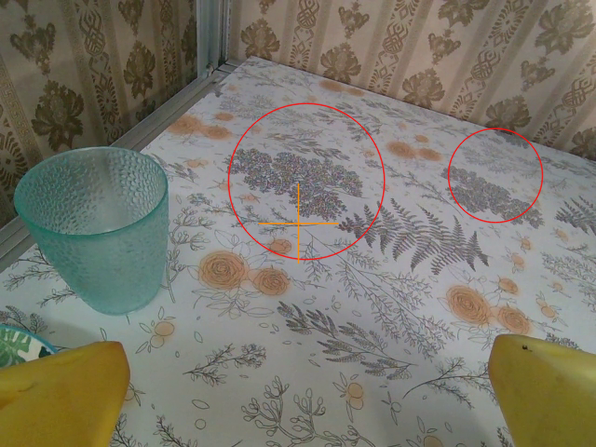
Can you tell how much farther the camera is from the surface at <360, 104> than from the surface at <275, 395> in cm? 32.4
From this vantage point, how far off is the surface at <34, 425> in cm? 6.4
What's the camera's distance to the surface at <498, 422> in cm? 24.9
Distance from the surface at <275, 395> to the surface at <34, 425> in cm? 19.1
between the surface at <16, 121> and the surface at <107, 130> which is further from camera surface at <107, 130>
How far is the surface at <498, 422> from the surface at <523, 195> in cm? 31.5
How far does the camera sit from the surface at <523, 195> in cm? 46.4
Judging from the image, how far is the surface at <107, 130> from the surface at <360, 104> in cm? 35.9
